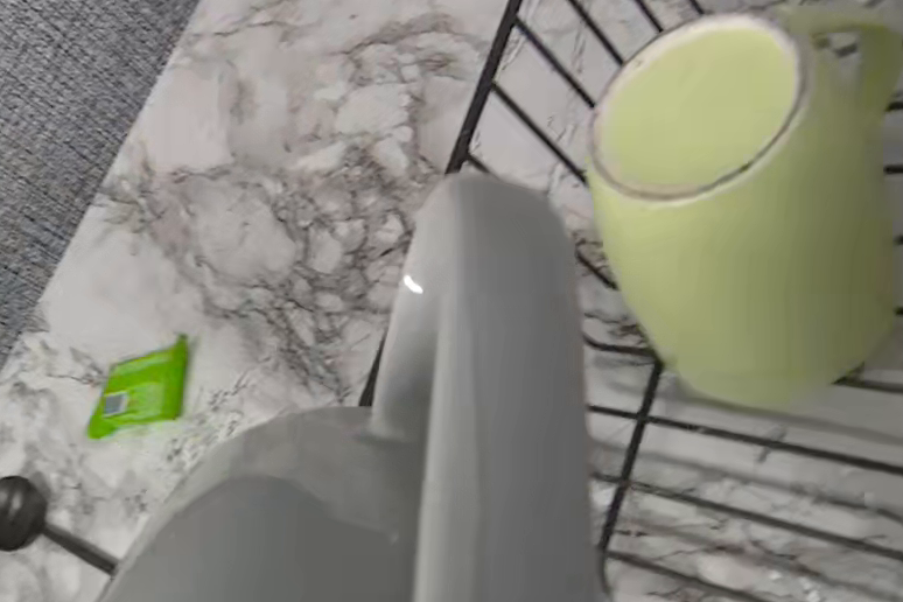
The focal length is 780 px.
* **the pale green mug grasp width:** 8.5 cm
